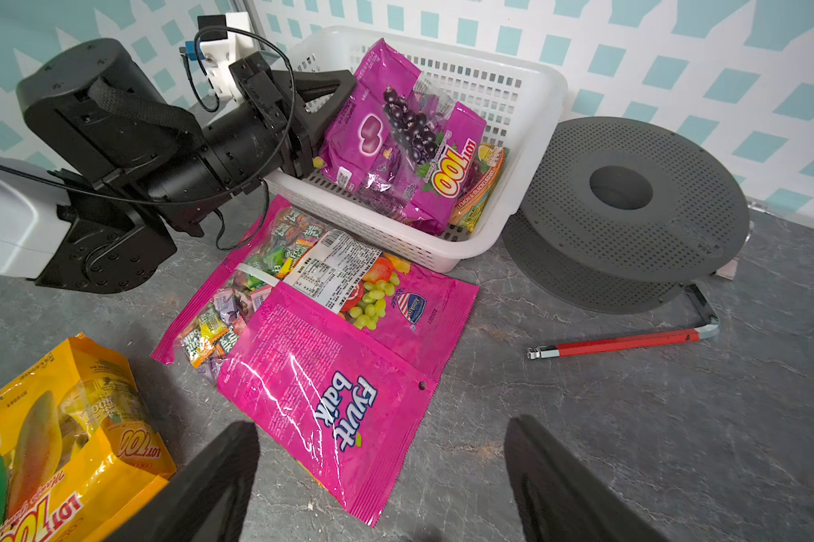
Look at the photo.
> From the magenta bag at (401, 142), is the gripper toward the left or right edge of the image?
Left
> In this photo, is the gripper on the left or the right side of the white basket at (515, 90)?
Left
> If the gripper's fingertips can go 6 inches, is the grey perforated disc at (669, 233) too far away to reach in a straight line? Answer yes or no.
Yes
> In image coordinates, must the white basket at (515, 90) move up or down to reach the grey perforated disc at (669, 233)?
Down
> Down or up: in the picture, where is the grey perforated disc at (669, 233) compared with the magenta bag at (401, 142)?
Down
